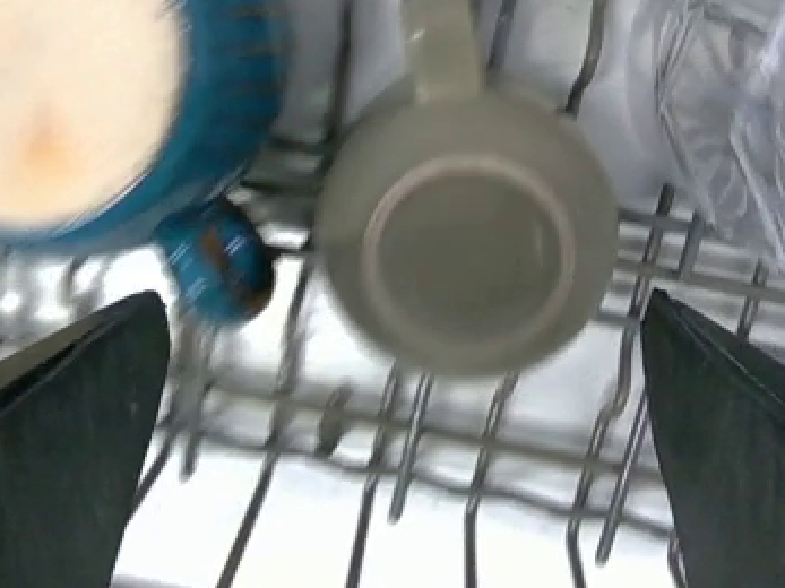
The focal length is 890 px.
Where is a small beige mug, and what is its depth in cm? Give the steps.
Pixel: (464, 238)
Opposite edges: (369, 110), (562, 347)
Span in the image = √((562 − 369)² + (347 − 110)²) = 306 px
True span ≈ 6.0 cm
Distance = focal length × true span ÷ span in the image = 890 × 6.0 ÷ 306 = 17.5 cm
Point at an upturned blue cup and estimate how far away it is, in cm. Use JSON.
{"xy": [32, 44], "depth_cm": 15.1}
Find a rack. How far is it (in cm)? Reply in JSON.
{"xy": [372, 577], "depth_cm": 26.1}
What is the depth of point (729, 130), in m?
0.136
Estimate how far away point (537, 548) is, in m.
0.256
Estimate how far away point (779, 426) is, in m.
0.090
